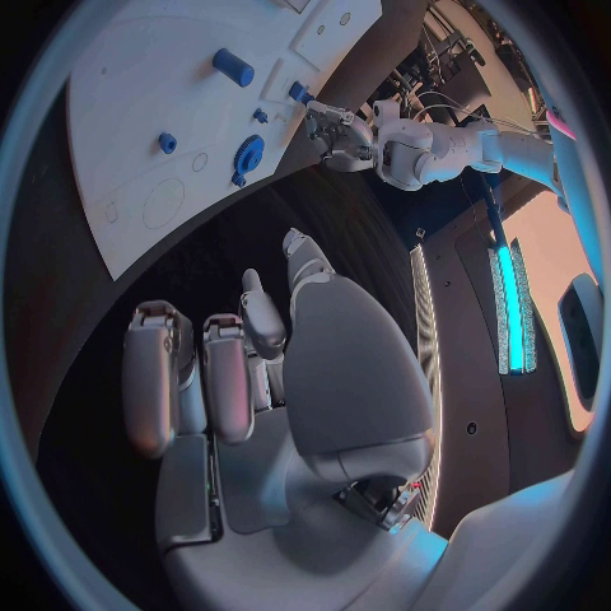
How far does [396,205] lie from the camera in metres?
2.245

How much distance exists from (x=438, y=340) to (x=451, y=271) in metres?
0.802

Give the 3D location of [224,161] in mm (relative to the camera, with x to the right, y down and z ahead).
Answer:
(-115, -173, 209)

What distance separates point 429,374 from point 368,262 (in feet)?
2.967

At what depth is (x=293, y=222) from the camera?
2.583ft

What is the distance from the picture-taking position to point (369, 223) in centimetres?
157.4

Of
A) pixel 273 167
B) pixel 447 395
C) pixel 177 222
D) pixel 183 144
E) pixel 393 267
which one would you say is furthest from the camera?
pixel 393 267

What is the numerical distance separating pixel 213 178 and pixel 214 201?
1.94 inches

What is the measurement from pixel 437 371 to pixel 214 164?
1.648 meters

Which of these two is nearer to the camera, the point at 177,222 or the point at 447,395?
the point at 177,222

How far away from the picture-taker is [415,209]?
85.31 inches

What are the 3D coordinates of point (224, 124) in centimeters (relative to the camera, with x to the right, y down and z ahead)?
(-9.5, -17.9, 15.5)

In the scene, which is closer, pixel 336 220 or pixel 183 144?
pixel 183 144

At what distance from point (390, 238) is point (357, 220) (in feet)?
2.728

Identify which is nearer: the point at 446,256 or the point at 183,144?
the point at 183,144

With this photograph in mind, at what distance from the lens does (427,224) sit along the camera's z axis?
2190 millimetres

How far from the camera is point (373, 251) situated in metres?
1.356

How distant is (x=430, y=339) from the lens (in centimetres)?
131.5

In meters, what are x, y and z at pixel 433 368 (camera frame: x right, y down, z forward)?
(1.104, 0.428, 1.141)

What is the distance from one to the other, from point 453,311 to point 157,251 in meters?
2.005

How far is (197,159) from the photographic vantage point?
162mm

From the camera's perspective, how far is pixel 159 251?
0.699 ft

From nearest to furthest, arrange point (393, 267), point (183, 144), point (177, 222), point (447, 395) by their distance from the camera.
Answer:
point (183, 144), point (177, 222), point (447, 395), point (393, 267)
